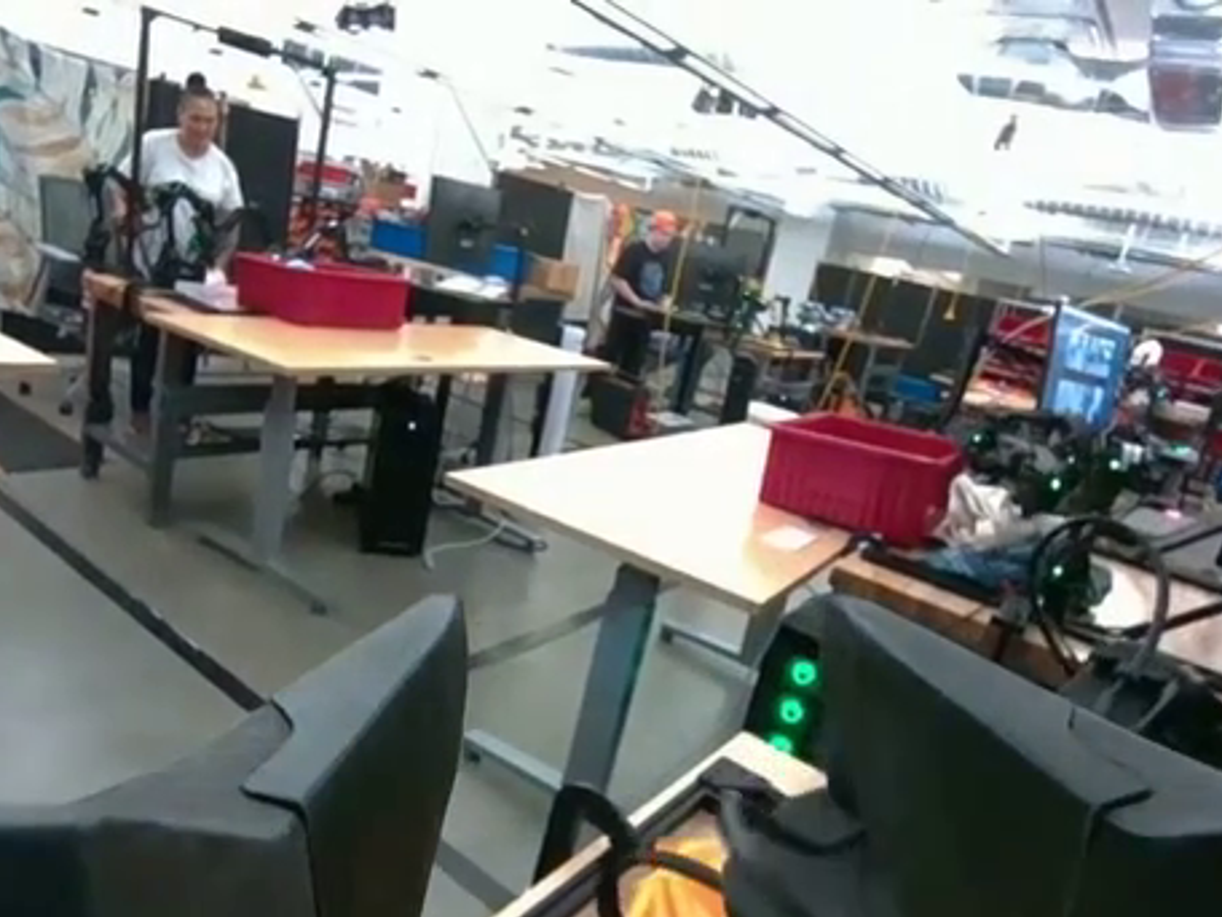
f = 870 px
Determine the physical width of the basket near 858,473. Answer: 0.44 m
